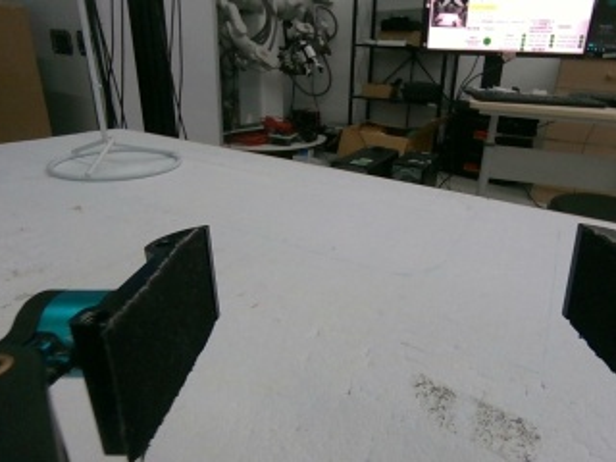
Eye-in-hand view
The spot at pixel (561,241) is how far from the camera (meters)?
about 0.320 m
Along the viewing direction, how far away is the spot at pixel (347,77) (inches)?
about 127.8 in
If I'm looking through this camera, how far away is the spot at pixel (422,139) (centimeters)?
about 261.5 cm
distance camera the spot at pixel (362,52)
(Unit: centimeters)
about 319.5 cm
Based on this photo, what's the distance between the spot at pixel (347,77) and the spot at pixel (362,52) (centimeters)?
about 21.9 cm
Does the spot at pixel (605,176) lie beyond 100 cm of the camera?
yep
